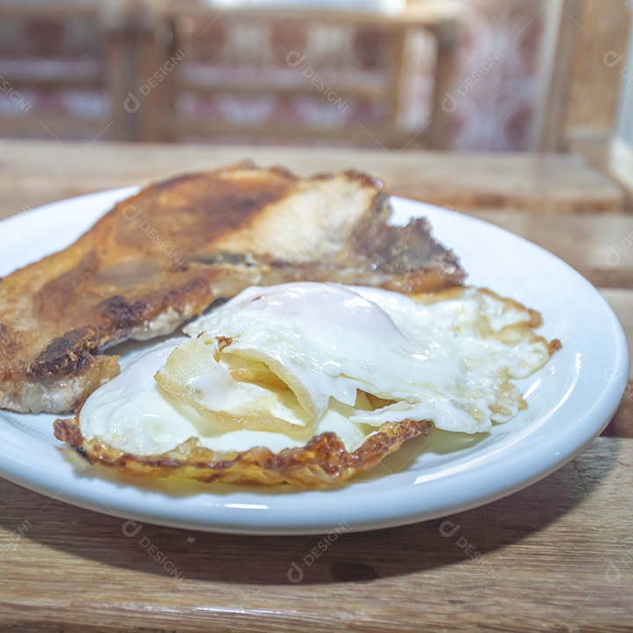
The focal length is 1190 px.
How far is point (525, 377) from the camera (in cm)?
43.6
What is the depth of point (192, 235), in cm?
52.8
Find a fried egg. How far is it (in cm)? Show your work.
Location: (311, 382)
Endpoints: (60, 431), (555, 344)
Span in the image = sqrt((555 - 60)**2 + (431 - 344)**2) = 503 px
Actual span ~ 17.0 cm
Distance = focal length * actual span / span in the image = 1190 * 17.0 / 503 = 40.2 cm
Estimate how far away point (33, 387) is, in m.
0.419
